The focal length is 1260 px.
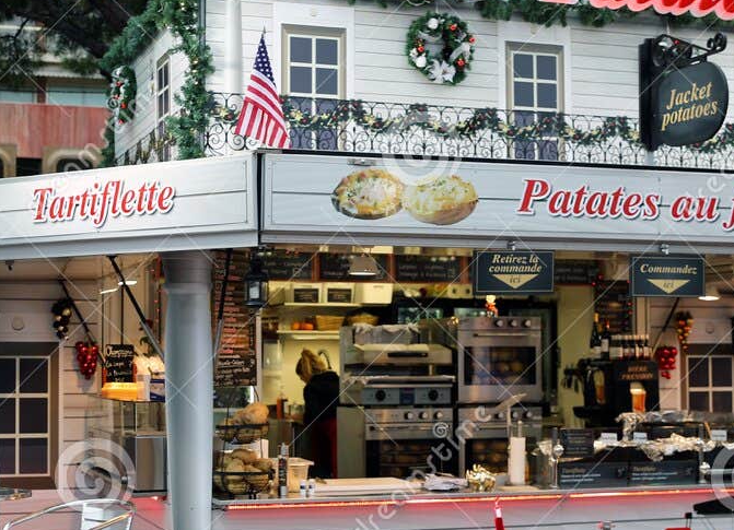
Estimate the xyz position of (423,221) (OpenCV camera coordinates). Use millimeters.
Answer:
(331, -256, 7569)

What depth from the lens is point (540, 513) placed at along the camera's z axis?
324 inches

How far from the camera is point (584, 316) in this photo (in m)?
12.4

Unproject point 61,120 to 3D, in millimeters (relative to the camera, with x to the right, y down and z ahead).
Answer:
(-5592, -2642, 22781)

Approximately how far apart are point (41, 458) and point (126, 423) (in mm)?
1516

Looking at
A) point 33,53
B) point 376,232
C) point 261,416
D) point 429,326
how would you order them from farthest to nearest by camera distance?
point 33,53 → point 429,326 → point 261,416 → point 376,232

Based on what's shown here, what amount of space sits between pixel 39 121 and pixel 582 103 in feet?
44.7

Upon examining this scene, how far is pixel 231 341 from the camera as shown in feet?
33.1

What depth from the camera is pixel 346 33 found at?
1097 centimetres

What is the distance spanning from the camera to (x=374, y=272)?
33.3 feet

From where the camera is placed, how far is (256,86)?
729cm

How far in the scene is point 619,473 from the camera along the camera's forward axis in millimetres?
8563

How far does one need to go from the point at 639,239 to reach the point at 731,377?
16.2ft

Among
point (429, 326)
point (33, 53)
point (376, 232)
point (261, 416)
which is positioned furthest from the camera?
point (33, 53)

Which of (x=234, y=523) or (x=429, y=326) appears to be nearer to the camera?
(x=234, y=523)

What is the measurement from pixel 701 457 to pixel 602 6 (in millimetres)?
4236

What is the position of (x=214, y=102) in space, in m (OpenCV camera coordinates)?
(-1.26, -1.33, 10.33)

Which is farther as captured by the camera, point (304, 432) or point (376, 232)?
point (304, 432)

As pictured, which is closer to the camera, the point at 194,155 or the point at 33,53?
the point at 194,155

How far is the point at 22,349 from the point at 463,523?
4708mm

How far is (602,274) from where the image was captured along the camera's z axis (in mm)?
11942

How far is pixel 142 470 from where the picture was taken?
27.8 feet

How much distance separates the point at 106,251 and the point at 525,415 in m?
5.52
